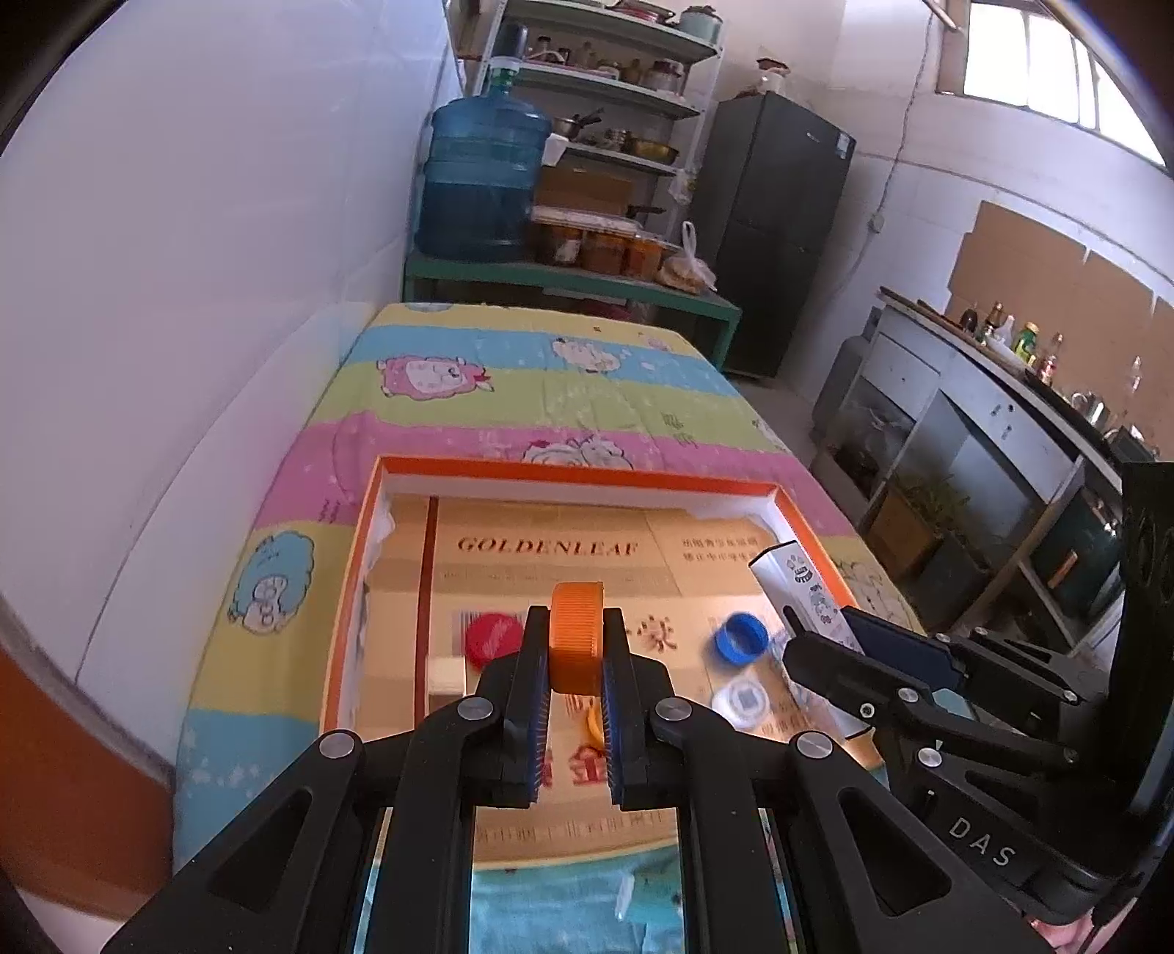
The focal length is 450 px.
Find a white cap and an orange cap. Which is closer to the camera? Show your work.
White cap: at (748, 696), depth ≈ 20.9 cm
Orange cap: at (577, 646), depth ≈ 10.1 cm
Comparison: 10.1 < 20.9
Closer: orange cap
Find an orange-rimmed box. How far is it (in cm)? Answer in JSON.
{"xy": [580, 472], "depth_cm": 30.4}
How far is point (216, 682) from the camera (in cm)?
15.8
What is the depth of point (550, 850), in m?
0.147
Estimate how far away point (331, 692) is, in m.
0.153
